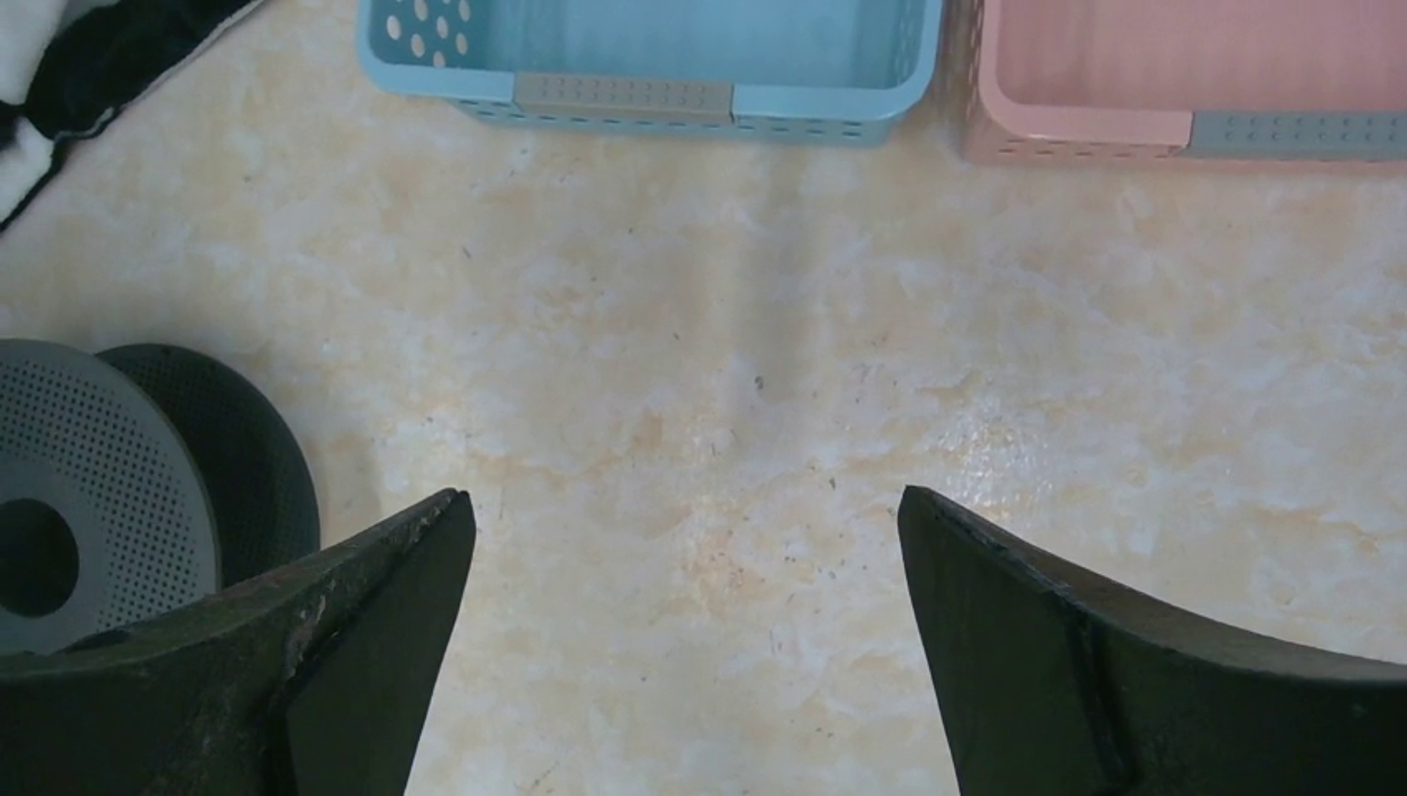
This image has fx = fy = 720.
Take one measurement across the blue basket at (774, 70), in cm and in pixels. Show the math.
Actual span ≈ 20.1 cm
Opposite edges: (369, 72), (931, 72)
Span in pixels = 931 - 369 = 562 px
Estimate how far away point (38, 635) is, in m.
0.323
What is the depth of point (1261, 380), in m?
0.297
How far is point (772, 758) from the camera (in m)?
0.338
